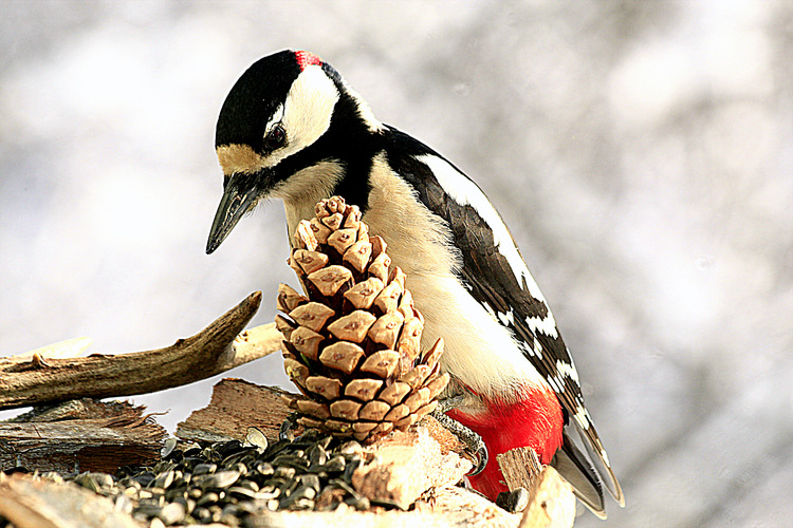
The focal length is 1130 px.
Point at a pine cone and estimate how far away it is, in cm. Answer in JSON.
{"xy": [354, 332], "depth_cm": 35.7}
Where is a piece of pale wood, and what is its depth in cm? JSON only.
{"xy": [407, 467], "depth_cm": 34.8}
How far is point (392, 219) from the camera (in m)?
0.454
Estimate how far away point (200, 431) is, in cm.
43.7
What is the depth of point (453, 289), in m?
0.454
